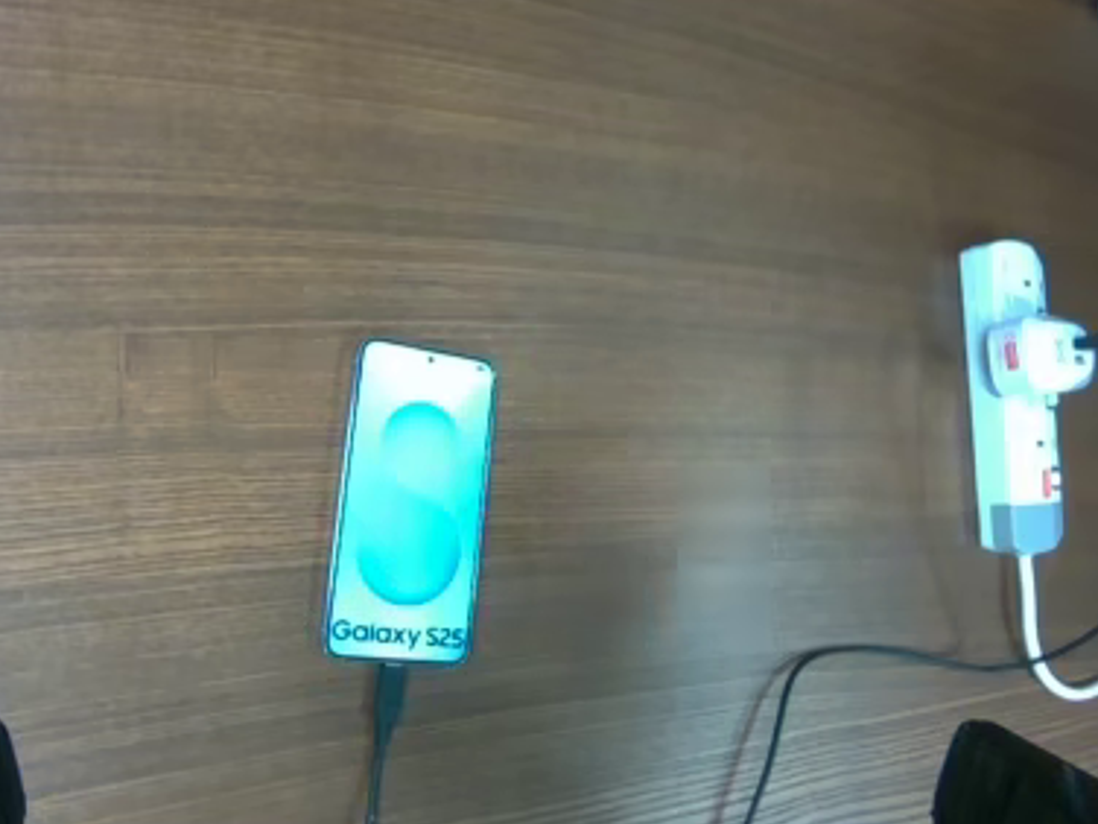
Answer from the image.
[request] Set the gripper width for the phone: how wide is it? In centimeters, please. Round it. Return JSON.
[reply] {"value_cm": 7}
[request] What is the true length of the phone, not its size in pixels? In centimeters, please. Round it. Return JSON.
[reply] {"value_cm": 14}
